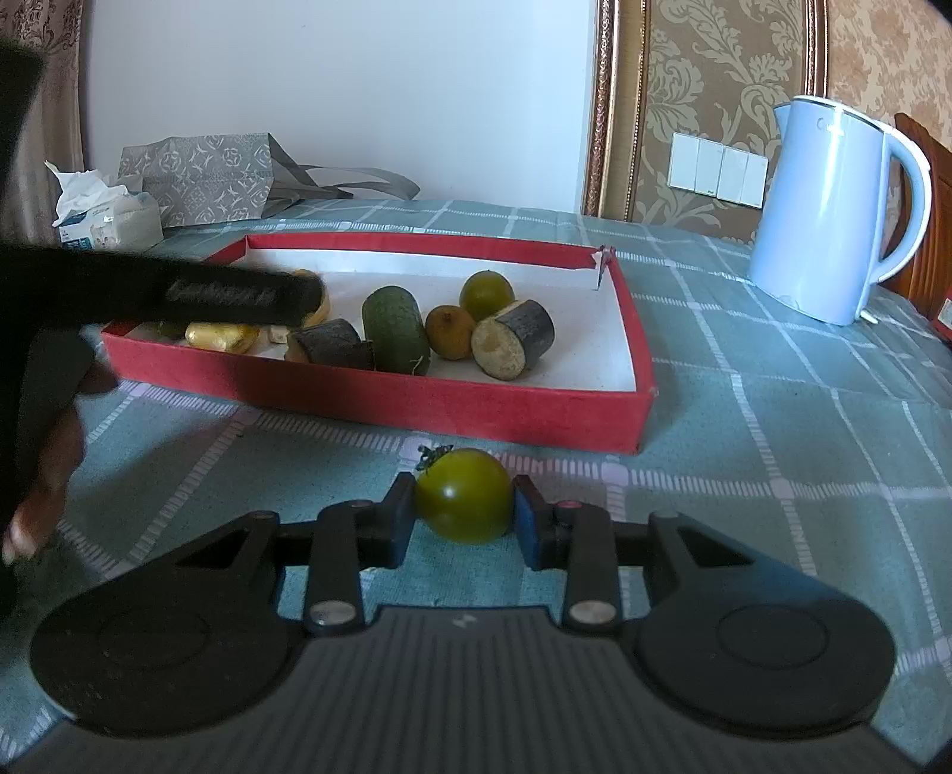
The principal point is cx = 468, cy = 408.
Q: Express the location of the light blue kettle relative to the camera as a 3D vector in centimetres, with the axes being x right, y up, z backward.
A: [36.6, 13.5, -33.1]
